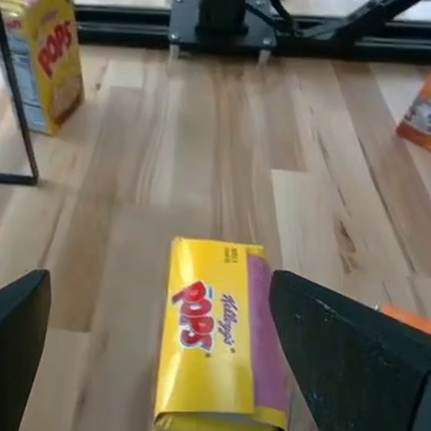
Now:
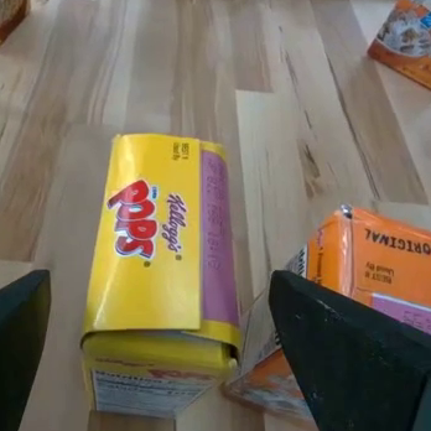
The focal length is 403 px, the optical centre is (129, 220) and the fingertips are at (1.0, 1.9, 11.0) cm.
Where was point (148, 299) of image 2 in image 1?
[209, 386]
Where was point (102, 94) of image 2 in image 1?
[148, 175]
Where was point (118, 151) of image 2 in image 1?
[177, 254]
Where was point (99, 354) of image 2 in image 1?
out of view
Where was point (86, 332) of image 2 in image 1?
[158, 412]
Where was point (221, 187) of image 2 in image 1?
[265, 286]
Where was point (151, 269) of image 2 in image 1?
[211, 360]
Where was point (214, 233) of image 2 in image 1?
[262, 328]
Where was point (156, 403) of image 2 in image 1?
out of view
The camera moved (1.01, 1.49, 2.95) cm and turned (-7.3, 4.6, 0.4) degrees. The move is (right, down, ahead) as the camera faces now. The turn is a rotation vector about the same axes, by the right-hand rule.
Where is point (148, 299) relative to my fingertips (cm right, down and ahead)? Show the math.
Match in image 1: (209, 386)
Lens distortion: small
Corrected for the turn = (209, 386) rotated by (7.3, -4.6, -0.4) degrees = (174, 327)
Shift in y = 327 - 299 = 28 px
Pixels from centre = 327 - 220 = 107 px
Depth = (focal length * move down - pixels from centre * move ahead) / shift = (403 * 1.49 - 107 * 2.95) / 28 = (600.47 - 315.65) / 28 = 284.82 / 28 = 10.2 cm
Right of the camera = (x - centre x) * depth / focal length = (148 - 129) * 10.2 / 403 = 0.5 cm
Down from the camera = (y - centre y) * depth / focal length = (299 - 220) * 10.2 / 403 = 2.0 cm
From the fingertips = (right, down, depth) - fingertips = (0.5, 2.0, 10.2) - (1.0, 1.9, 11.0) = (-0.5, 0.1, -0.8) cm
Is that point where the fingertips would close? yes
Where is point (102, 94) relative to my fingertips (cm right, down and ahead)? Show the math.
Match in image 1: (148, 175)
Lens distortion: small
Corrected for the turn = (148, 175) rotated by (7.3, -4.6, -0.4) degrees = (115, 122)
Shift in y = 122 - 94 = 28 px
Pixels from centre = 122 - 220 = -98 px
Depth = (focal length * move down - pixels from centre * move ahead) / shift = (403 * 1.49 - (-98) * 2.95) / 28 = (600.47 - (-289.1)) / 28 = 889.57 / 28 = 31.8 cm
Right of the camera = (x - centre x) * depth / focal length = (102 - 129) * 31.8 / 403 = -2.1 cm
Down from the camera = (y - centre y) * depth / focal length = (94 - 220) * 31.8 / 403 = -9.9 cm
From the fingertips = (right, down, depth) - fingertips = (-2.1, -9.9, 31.8) - (1.0, 1.9, 11.0) = (-3.1, -11.8, 20.8) cm
Is that point where the fingertips would close? no
